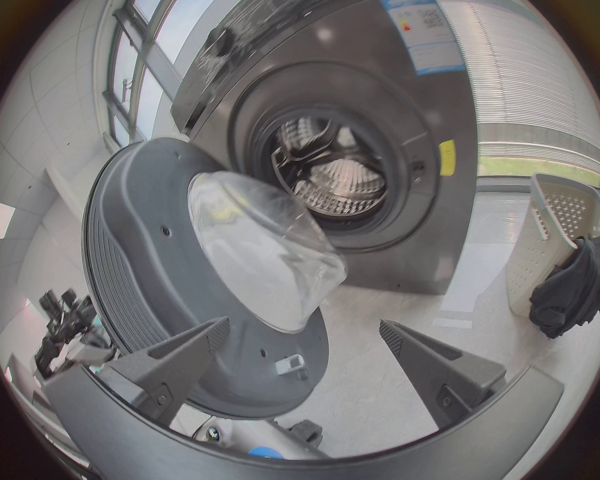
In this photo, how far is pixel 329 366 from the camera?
463 millimetres

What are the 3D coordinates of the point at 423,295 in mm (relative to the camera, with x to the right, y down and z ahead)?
(421, 190, 458)

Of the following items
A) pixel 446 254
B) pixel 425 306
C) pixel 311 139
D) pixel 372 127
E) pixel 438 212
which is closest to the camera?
pixel 372 127

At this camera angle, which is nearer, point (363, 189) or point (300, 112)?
point (300, 112)

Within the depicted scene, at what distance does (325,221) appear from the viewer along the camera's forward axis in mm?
466

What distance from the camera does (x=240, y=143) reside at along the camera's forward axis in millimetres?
311

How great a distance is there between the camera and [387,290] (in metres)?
0.529

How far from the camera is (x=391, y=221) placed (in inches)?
12.20

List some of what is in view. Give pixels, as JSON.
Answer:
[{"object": "basket", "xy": [549, 219]}]

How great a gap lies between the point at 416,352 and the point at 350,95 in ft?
0.911

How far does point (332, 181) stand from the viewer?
61.5 centimetres

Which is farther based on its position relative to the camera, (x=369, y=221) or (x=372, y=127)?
(x=369, y=221)

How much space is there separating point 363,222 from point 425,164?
0.199m

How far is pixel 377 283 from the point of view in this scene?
0.522 meters

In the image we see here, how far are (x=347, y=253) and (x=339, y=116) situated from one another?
35.3cm

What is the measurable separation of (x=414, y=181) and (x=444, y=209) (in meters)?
0.081

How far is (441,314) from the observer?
391 millimetres

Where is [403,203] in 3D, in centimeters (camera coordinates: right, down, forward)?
(19.1, -6.8, 26.8)
